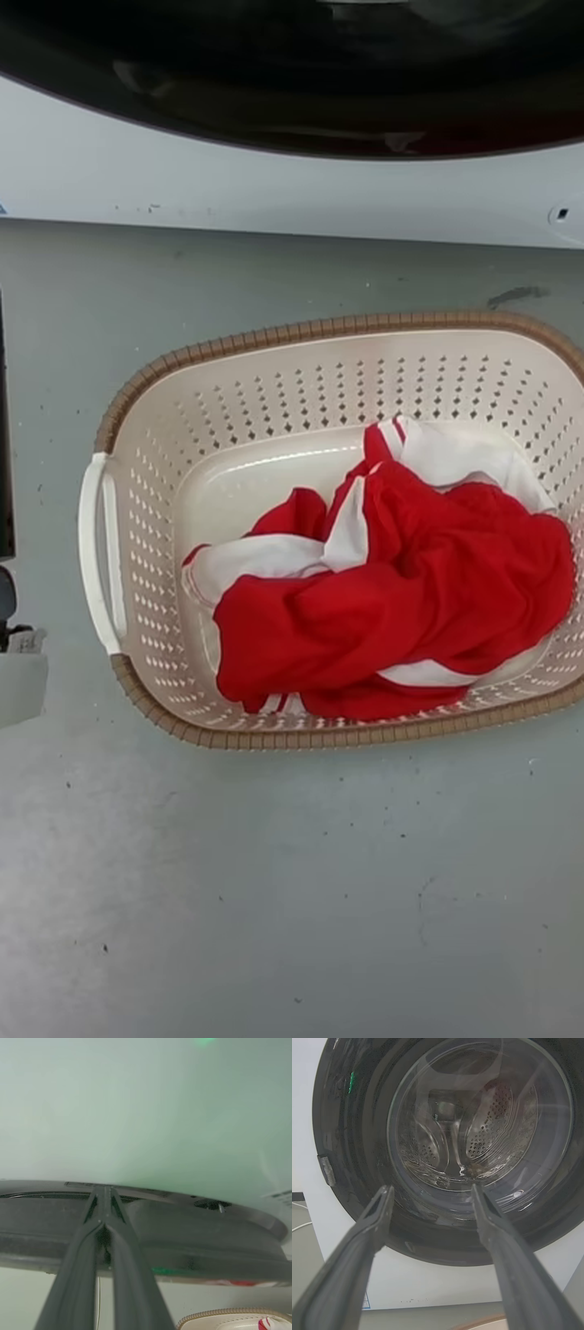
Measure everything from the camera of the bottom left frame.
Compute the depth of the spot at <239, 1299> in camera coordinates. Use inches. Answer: 20.9 in
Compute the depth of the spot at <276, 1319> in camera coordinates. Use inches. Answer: 16.8 in
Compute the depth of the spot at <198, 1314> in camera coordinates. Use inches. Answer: 20.2 in
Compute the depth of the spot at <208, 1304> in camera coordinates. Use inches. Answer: 21.6 in
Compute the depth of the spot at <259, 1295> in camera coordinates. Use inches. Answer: 20.4 in
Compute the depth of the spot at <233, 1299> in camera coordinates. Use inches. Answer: 21.1 in
